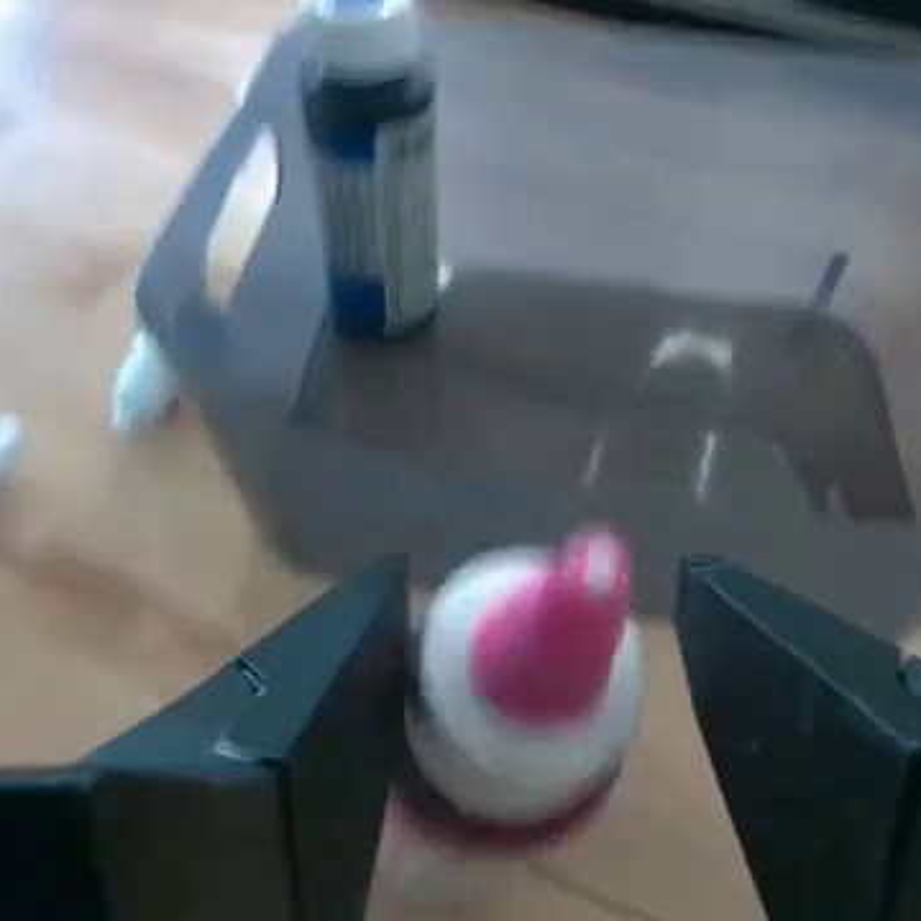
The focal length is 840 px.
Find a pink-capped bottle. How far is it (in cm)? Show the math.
Position in the image: (523, 715)
Opposite edges: (415, 699), (632, 734)
Size in the image = √((632 - 415)² + (734 - 699)²) = 220 px
Real size ≈ 2.5 cm
Distance = focal length · real size / size in the image = 840 · 2.5 / 220 = 9.5 cm
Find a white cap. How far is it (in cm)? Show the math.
Position in the image: (364, 52)
Opposite edges: (313, 39), (420, 39)
Size in the image = 420 - 313 = 107 px
Real size ≈ 2.7 cm
Distance = focal length · real size / size in the image = 840 · 2.7 / 107 = 21.2 cm
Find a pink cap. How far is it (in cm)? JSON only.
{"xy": [551, 630], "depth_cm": 8.4}
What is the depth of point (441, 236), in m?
0.297
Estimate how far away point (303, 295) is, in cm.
27.0
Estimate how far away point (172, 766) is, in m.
0.057
